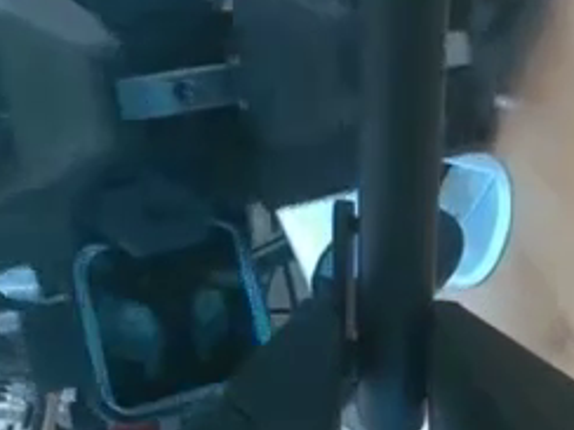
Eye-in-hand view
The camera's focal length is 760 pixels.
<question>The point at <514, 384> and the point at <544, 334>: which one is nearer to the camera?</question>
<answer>The point at <514, 384>.</answer>
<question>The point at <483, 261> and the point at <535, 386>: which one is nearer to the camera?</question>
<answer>The point at <535, 386>.</answer>
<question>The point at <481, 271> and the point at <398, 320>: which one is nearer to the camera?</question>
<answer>The point at <398, 320>.</answer>
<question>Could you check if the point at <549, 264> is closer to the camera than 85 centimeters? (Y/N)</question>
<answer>Y.</answer>
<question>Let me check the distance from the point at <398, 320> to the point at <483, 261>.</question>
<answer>47.9 centimeters.</answer>
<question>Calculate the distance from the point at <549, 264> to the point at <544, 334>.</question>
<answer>4.6 centimeters.</answer>
